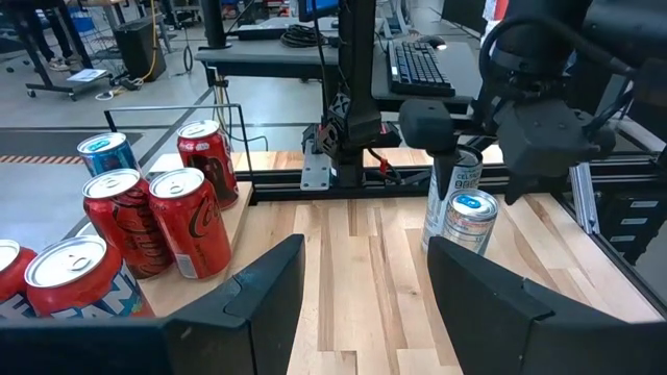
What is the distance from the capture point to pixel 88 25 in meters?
3.973

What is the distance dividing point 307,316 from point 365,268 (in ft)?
0.343

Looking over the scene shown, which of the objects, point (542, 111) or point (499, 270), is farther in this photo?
point (542, 111)

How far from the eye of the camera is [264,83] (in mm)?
3759

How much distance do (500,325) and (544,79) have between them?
0.261 meters

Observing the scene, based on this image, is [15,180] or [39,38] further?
[39,38]

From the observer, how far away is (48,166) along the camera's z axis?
2403 mm

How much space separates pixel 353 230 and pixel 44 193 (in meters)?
2.468

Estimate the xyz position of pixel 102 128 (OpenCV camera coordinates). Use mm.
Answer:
(-2030, -538, 2903)

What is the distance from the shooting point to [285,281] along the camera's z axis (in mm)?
78

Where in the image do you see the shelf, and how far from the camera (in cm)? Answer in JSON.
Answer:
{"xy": [238, 223], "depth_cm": 48.5}

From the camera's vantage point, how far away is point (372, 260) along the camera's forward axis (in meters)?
0.478

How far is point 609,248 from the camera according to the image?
48.1 cm

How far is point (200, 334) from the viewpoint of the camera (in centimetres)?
4.1

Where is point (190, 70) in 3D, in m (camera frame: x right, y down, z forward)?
(-1.816, -1.494, 4.164)

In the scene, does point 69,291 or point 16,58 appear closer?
point 69,291

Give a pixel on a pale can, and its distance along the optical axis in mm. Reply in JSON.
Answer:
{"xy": [467, 224], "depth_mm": 354}

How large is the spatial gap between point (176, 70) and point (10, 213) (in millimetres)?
2791

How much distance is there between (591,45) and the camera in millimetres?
225
